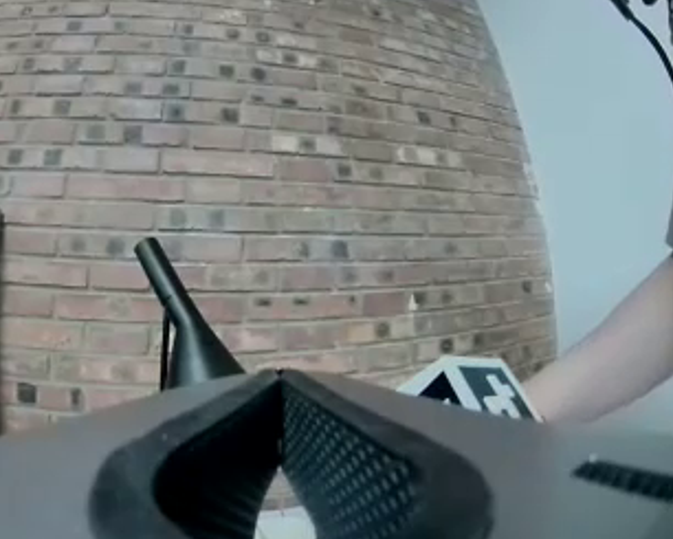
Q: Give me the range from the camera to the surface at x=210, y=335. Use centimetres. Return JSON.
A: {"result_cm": 45.3}
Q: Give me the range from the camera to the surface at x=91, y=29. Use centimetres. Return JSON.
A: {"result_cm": 49.7}
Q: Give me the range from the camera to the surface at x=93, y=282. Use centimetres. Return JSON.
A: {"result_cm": 50.0}
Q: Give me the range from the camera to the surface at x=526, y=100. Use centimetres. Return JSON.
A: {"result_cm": 95.6}
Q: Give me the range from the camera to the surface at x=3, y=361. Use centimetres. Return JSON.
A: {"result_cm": 42.3}
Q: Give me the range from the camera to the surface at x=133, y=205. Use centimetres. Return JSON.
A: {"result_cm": 53.4}
